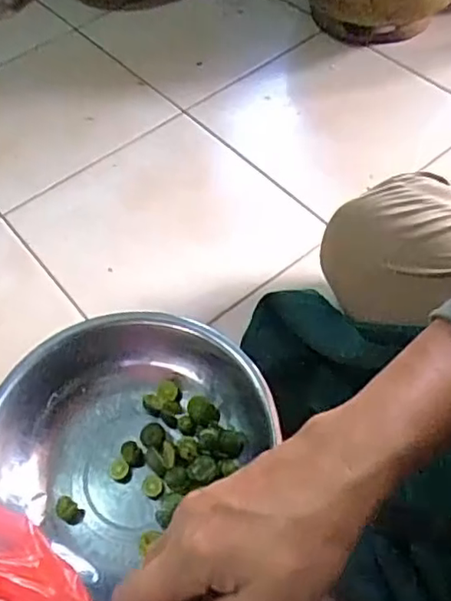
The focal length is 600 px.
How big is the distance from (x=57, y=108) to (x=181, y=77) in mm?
349

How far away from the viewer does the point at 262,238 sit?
2.430ft

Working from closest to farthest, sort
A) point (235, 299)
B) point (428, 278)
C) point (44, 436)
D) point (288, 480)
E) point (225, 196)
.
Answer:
point (288, 480), point (428, 278), point (44, 436), point (235, 299), point (225, 196)

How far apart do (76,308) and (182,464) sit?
232mm

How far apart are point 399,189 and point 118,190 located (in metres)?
0.361

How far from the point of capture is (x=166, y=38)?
1.044 m

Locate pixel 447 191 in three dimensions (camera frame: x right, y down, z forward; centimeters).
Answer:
(19.6, -9.7, 54.0)

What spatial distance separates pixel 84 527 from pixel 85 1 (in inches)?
36.03

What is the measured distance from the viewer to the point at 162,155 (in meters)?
0.795

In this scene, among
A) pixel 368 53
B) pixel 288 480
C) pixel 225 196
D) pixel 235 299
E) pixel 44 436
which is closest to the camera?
pixel 288 480

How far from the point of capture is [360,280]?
541mm

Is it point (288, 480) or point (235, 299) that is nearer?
point (288, 480)

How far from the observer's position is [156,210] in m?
0.754

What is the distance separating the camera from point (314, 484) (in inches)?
10.74

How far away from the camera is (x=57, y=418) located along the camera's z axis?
578 millimetres

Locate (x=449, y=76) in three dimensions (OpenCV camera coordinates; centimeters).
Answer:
(31.8, -31.9, 86.3)

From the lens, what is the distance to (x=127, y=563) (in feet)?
1.745

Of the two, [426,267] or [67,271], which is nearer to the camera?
[426,267]

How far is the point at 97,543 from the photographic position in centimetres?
53.8

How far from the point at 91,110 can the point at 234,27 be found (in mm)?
316

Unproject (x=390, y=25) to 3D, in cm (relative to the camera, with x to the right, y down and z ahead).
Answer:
(23.8, -39.8, 87.1)

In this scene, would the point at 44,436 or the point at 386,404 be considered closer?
the point at 386,404

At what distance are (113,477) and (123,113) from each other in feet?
1.711
